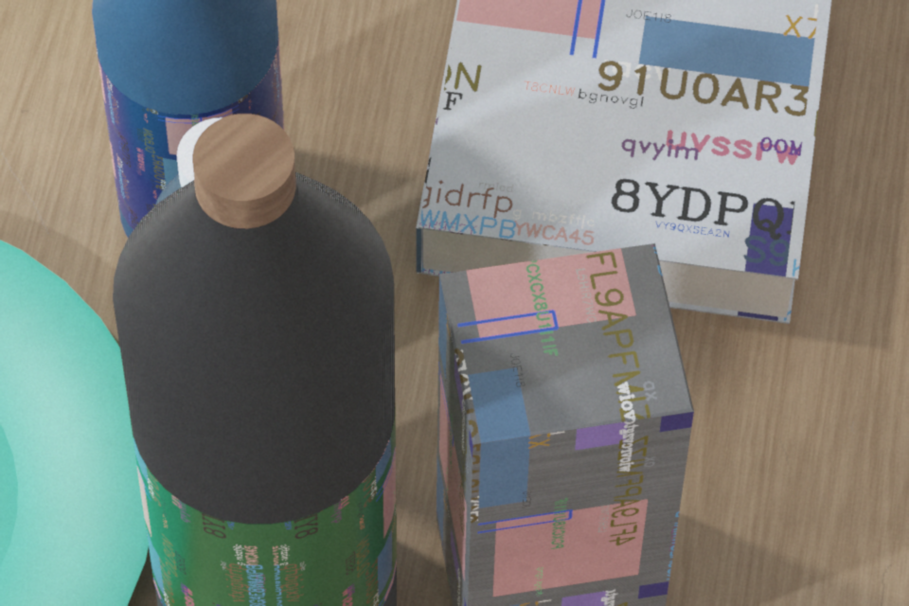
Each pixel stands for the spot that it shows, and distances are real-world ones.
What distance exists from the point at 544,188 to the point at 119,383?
0.18 m

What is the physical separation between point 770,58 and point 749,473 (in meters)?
0.17

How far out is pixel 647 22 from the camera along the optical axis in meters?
1.41

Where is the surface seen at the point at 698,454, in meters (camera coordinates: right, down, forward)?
(0.092, 0.057, 1.358)

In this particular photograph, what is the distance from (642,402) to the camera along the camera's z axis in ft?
3.81

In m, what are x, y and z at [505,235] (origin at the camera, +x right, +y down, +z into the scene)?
(0.019, -0.026, 1.363)

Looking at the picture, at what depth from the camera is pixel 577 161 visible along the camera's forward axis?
4.526ft

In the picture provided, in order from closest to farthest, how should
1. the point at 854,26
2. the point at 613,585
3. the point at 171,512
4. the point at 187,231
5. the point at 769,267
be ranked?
the point at 187,231, the point at 171,512, the point at 613,585, the point at 769,267, the point at 854,26

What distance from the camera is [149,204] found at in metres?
1.35

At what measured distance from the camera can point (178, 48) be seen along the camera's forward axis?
1.27 metres

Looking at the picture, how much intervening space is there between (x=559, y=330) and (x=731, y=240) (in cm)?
20.6

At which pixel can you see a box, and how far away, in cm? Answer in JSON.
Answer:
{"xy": [561, 431], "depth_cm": 115.6}

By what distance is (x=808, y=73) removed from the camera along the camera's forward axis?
140.0 centimetres

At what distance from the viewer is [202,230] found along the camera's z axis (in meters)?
1.07

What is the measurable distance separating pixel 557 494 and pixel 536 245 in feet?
0.63

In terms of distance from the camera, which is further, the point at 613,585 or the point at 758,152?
the point at 758,152

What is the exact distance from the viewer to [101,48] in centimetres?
128.6

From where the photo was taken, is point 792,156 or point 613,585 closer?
point 613,585
